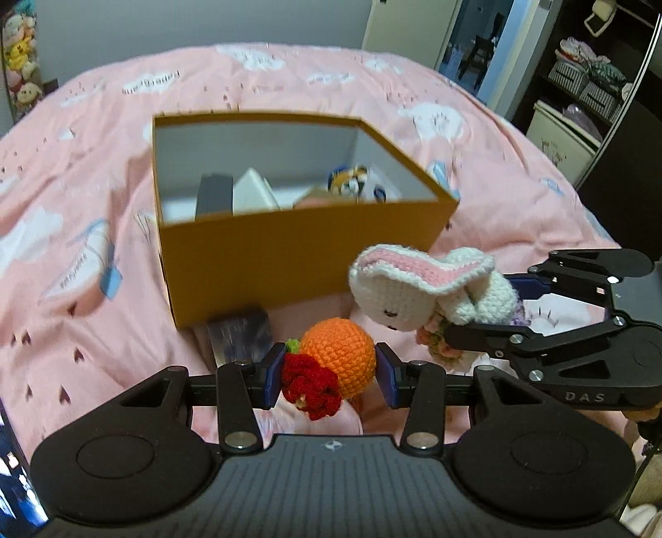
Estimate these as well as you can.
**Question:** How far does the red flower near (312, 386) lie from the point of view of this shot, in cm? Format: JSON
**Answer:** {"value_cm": 12.2}

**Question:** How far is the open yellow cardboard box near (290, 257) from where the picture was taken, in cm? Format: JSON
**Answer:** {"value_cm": 24.8}

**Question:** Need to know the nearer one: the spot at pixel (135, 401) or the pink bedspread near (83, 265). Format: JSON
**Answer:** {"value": "spot at pixel (135, 401)"}

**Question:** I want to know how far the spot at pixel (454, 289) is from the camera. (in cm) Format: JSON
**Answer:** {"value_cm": 15.8}

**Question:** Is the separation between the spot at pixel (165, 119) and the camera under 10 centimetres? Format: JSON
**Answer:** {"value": false}

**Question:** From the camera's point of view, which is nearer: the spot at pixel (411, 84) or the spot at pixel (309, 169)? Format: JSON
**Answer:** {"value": "spot at pixel (309, 169)"}

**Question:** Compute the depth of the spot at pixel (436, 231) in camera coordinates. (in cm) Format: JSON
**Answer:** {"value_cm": 33.6}

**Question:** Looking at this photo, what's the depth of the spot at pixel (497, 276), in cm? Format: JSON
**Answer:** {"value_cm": 17.2}

